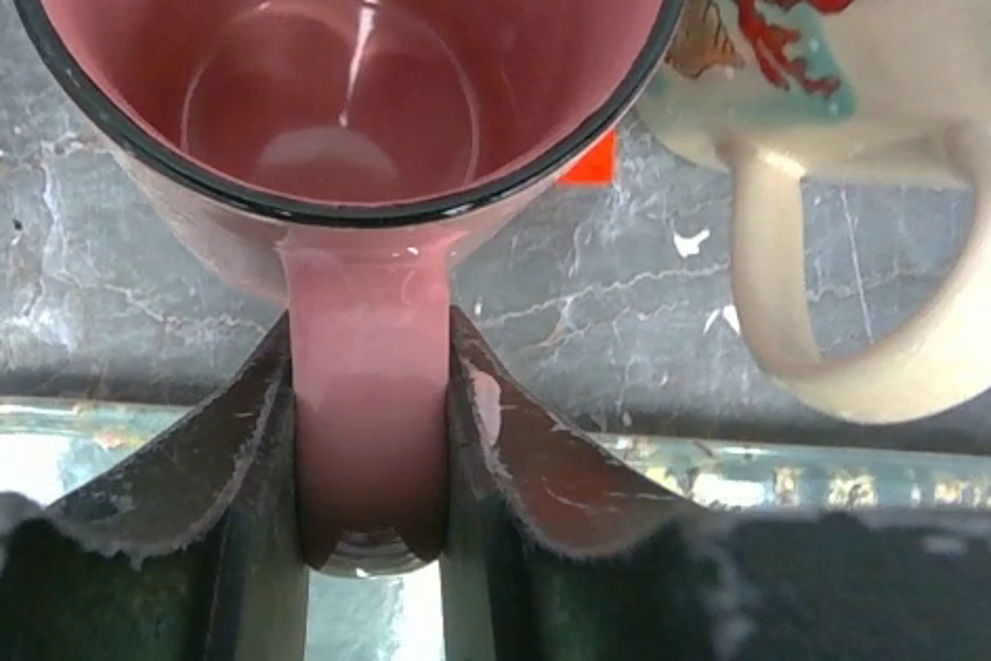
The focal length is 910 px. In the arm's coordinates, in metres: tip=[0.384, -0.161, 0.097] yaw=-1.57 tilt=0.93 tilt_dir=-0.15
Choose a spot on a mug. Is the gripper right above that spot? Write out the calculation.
Mug: at (968, 24)
Spot straight below the gripper: (374, 330)
Error right in the image ≈ 0.080 m
Error up in the image ≈ 0.045 m
Image right, in the arm's axes = (cos(yaw), sin(yaw)) = (cos(-1.57), sin(-1.57)) = (0.001, -1.000)
Image up, in the arm's axes = (-sin(yaw), cos(yaw)) = (1.000, 0.001)
Move = error right · image right + error up · image up = 0.080 · (0.001, -1.000) + 0.045 · (1.000, 0.001) = (0.045, -0.080) m
Target = tip + move = (0.384, -0.161) + (0.045, -0.080) = (0.429, -0.241) m
Length of the move = √(0.045² + (-0.080)²) = 0.092 m
Lined up (within 0.02 m)? 0.092 ≥ 0.02, so no
